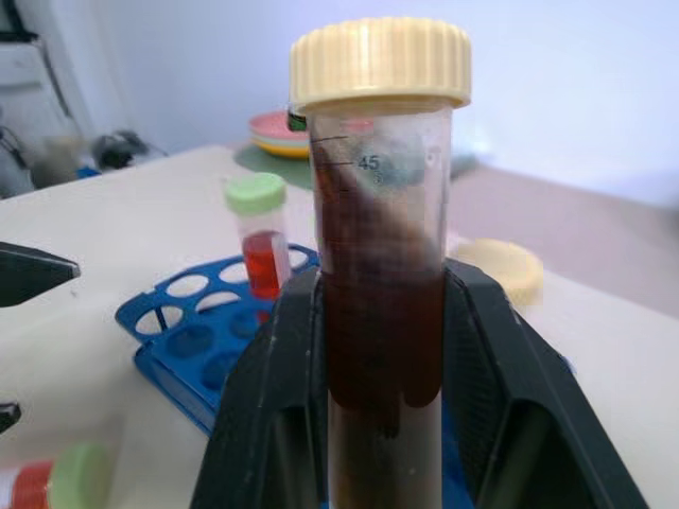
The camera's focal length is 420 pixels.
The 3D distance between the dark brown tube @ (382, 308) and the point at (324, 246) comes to 1.6 cm.
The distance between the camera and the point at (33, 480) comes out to 18.1 cm.
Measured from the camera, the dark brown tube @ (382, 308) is 7.7 cm away.
